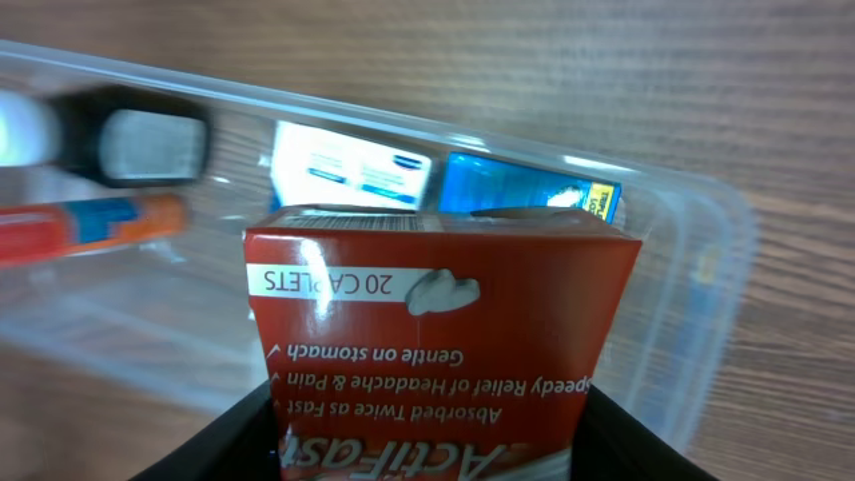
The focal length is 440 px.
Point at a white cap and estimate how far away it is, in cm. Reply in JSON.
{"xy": [28, 119], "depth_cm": 18.3}
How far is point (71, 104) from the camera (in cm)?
20.2
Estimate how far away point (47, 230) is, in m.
0.208
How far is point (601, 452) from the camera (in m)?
0.069
